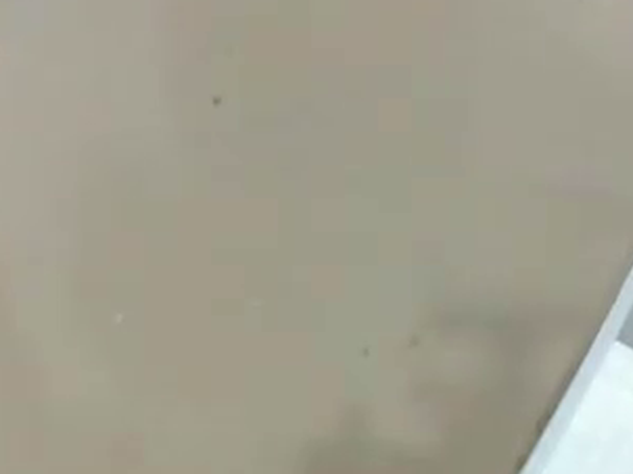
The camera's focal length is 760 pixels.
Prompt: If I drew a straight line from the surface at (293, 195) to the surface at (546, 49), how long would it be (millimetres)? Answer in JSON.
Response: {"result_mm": 157}

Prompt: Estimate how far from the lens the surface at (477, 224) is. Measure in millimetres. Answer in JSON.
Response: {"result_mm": 381}

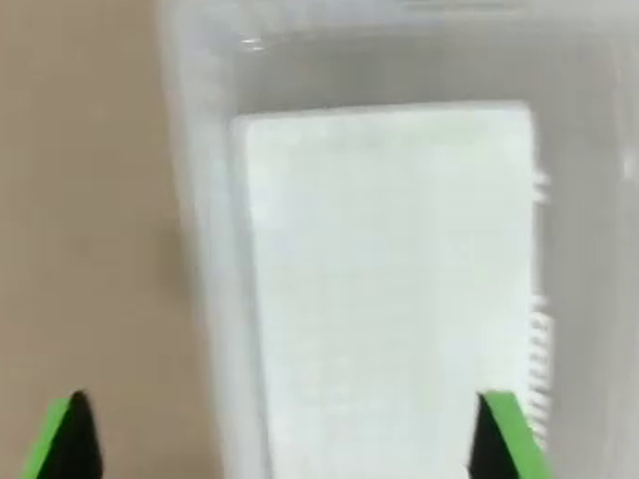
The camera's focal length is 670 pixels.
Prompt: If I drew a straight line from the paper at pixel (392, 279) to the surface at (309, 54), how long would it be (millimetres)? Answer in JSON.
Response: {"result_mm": 110}

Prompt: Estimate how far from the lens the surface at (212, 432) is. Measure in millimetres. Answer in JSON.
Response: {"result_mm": 324}

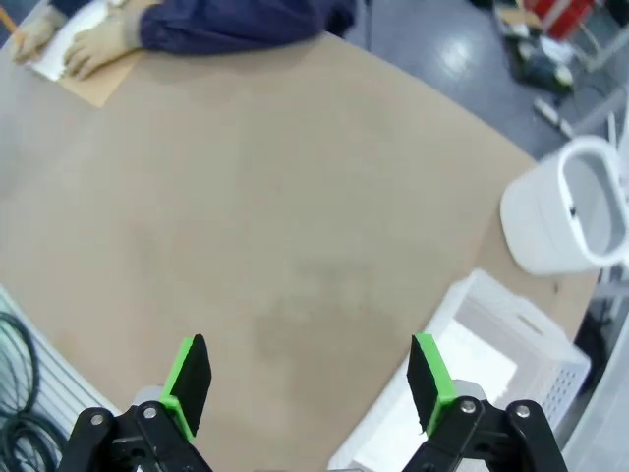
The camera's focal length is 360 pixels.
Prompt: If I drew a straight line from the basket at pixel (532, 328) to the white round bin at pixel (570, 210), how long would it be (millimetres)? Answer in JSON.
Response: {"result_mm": 150}

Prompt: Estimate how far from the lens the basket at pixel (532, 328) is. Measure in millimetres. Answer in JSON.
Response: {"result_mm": 359}

